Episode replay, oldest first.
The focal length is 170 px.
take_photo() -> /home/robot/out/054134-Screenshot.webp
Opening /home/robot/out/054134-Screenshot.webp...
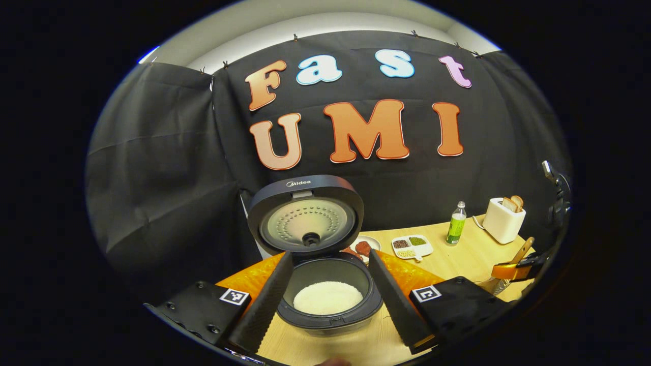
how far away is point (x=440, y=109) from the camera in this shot About 20.7 inches.
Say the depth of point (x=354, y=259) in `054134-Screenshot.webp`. About 14.3 inches.
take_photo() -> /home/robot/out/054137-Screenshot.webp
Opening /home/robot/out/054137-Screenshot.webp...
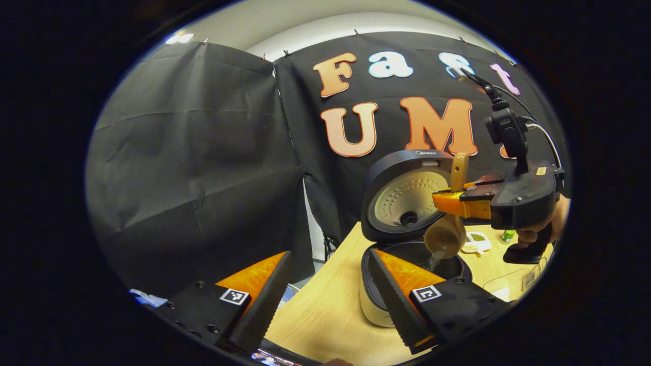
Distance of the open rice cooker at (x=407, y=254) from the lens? About 13.5 inches.
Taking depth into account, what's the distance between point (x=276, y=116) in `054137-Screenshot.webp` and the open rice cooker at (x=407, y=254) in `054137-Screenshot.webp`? About 38.0 inches.
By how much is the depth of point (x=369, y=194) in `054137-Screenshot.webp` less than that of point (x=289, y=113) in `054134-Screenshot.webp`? 17.3 inches.
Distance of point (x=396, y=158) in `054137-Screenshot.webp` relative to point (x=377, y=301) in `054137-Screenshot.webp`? About 10.7 inches.
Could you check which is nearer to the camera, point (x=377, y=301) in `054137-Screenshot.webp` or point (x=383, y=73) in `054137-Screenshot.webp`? Point (x=377, y=301) in `054137-Screenshot.webp`.
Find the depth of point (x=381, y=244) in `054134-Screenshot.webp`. About 24.1 inches.
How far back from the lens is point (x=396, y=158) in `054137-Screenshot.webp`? About 9.3 inches.
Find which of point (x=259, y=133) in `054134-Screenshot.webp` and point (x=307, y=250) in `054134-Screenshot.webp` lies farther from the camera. Point (x=259, y=133) in `054134-Screenshot.webp`.
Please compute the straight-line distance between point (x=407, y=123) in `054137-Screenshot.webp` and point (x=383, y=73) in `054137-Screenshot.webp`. About 13.2 inches.
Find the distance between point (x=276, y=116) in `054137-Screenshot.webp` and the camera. About 33.4 inches.
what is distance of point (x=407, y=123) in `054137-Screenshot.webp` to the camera About 24.1 inches.
